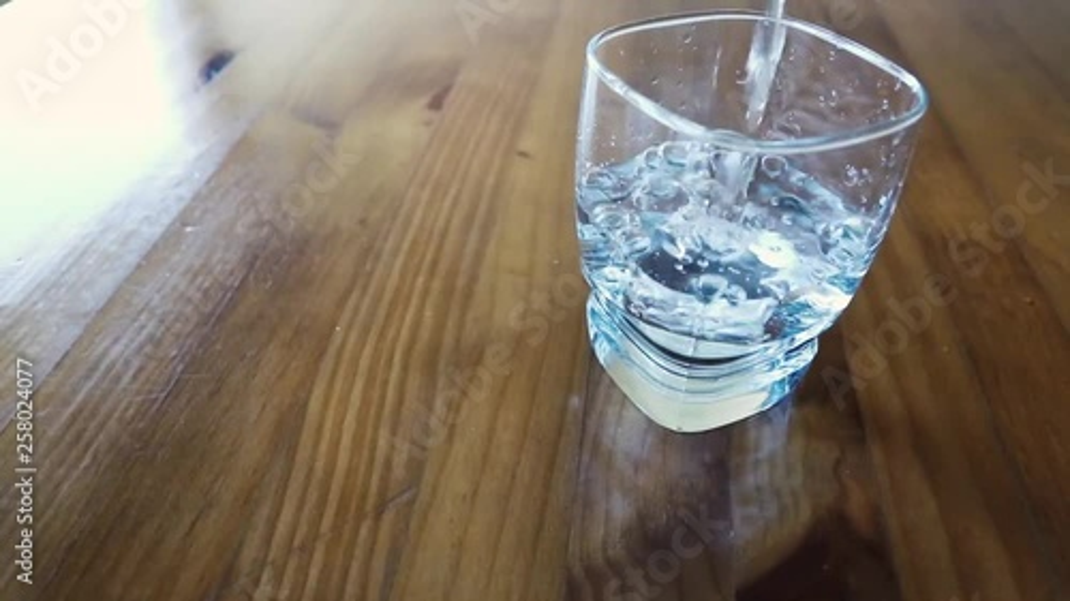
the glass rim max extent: 3.0 inches
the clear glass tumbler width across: 3.2 inches
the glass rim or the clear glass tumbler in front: The glass rim
